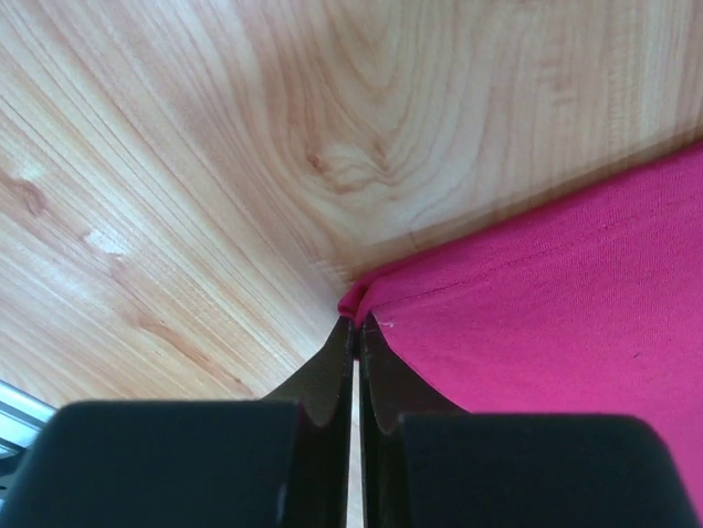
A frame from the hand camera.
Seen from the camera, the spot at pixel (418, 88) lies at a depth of 95 mm.
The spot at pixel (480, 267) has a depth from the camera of 131 mm.
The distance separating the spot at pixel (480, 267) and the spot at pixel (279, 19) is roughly 86 mm.
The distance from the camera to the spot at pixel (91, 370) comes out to 169 mm.
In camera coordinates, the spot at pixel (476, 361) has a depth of 166 mm.
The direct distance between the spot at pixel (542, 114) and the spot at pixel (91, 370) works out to 180 mm.
